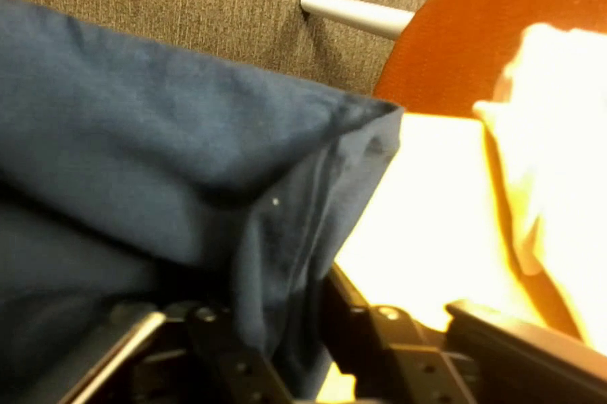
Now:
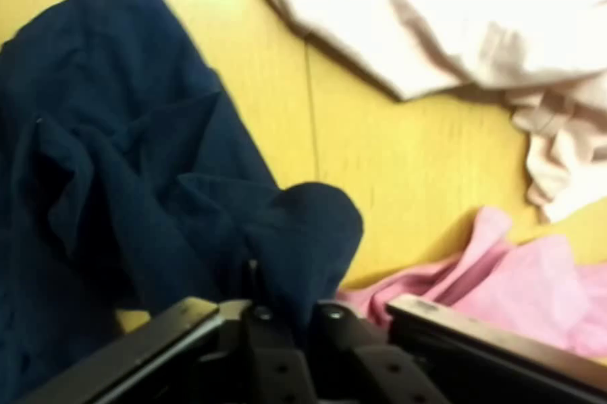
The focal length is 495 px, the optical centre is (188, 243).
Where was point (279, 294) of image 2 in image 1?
moved
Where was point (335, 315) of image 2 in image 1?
on the gripper
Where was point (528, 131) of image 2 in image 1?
out of view
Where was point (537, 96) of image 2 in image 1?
out of view
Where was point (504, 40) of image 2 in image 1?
out of view
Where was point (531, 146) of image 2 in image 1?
out of view
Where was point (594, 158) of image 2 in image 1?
out of view
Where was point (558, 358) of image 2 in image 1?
on the gripper
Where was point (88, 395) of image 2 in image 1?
on the gripper
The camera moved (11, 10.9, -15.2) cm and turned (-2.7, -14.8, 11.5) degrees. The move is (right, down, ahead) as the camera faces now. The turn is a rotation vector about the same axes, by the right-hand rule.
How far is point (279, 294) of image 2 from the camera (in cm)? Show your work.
In image 1: it moved, so can't triangulate
Depth ≈ 13.1 cm
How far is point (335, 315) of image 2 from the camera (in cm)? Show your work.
In image 1: it moves with the camera, so can't triangulate
Depth ≈ 12.5 cm
